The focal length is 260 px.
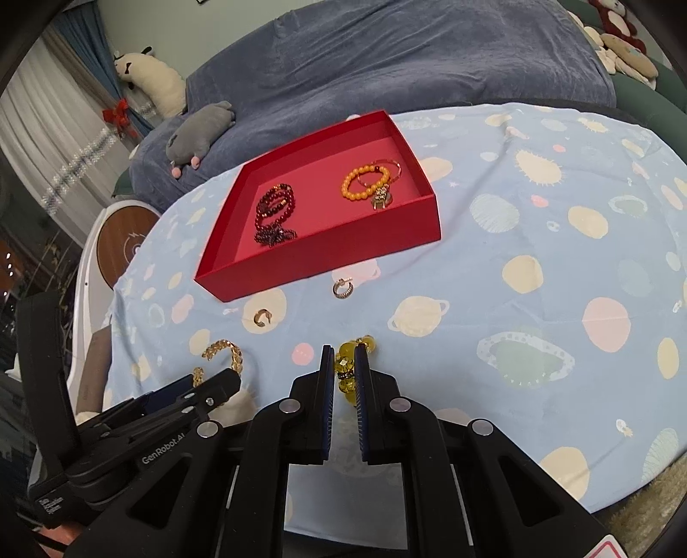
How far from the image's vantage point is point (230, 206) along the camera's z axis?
32.9 cm

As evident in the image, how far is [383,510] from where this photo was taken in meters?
0.121

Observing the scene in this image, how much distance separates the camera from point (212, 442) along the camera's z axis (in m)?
0.059

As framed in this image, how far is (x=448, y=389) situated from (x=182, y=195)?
129.0 centimetres

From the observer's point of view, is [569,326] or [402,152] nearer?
[569,326]

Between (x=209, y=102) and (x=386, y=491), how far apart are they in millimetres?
1800

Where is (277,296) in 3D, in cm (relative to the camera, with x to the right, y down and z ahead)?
(-6.6, 0.7, 25.3)

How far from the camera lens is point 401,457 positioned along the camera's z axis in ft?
0.215

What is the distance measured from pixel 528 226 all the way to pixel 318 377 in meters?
0.212

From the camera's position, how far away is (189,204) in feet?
1.789

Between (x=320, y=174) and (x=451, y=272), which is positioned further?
(x=320, y=174)

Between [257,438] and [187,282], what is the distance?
347mm

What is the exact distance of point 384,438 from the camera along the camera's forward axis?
2.69 inches

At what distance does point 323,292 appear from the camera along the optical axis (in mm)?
234

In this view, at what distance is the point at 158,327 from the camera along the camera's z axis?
0.311 metres

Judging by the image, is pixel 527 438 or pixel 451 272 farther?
pixel 451 272

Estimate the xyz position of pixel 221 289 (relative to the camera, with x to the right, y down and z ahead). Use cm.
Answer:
(-12.9, 0.1, 25.8)

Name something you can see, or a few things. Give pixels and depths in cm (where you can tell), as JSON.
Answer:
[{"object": "blue-grey covered sofa", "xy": [386, 64], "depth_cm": 81.1}, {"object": "yellow bead bracelet", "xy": [350, 365]}]
